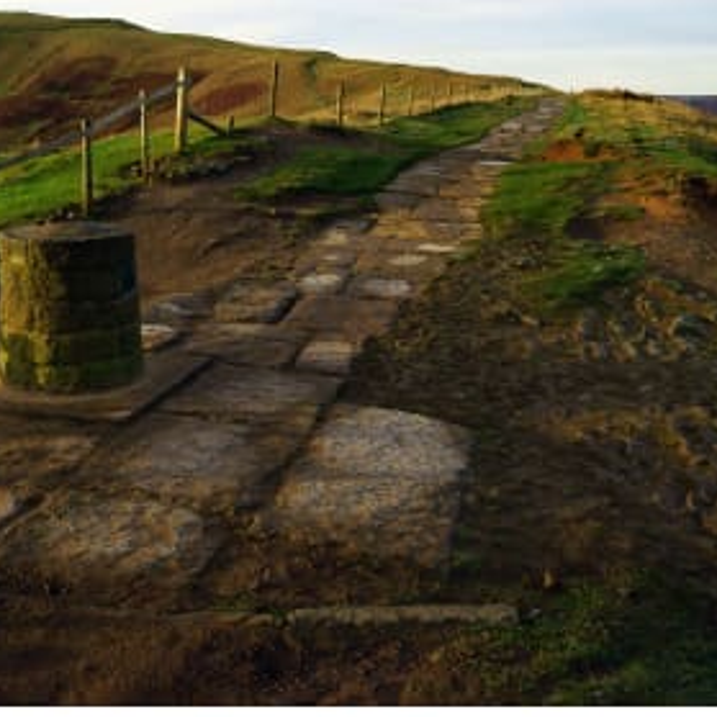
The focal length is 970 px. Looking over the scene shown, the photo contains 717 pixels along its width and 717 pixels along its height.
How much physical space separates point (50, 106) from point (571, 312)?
48.1 m

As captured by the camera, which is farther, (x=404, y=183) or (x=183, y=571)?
(x=404, y=183)

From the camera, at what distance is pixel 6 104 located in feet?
173

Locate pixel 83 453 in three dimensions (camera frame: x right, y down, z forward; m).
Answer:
(-1.64, 0.57, 5.80)

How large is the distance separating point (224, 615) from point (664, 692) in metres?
1.79

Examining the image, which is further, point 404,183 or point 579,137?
point 579,137

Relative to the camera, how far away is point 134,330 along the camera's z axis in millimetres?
6986

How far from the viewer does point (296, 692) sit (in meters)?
3.94

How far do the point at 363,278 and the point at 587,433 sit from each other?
13.8ft

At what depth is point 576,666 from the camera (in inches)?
161

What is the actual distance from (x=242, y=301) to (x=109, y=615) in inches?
212

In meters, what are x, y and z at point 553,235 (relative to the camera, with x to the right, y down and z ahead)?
(2.30, -1.46, 11.56)

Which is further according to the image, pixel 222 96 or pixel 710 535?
pixel 222 96

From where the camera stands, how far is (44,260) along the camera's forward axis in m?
6.53

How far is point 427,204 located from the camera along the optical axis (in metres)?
14.2

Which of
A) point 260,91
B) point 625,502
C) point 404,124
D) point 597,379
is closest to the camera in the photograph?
point 625,502

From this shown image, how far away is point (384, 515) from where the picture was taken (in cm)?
518

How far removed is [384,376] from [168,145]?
35.5 ft

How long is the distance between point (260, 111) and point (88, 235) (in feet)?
121

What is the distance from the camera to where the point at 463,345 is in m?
7.99

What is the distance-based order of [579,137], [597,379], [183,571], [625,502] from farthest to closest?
[579,137] > [597,379] > [625,502] > [183,571]

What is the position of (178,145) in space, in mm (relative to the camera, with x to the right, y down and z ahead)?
(-2928, -3466, 15501)

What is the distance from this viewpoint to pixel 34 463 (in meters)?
5.64
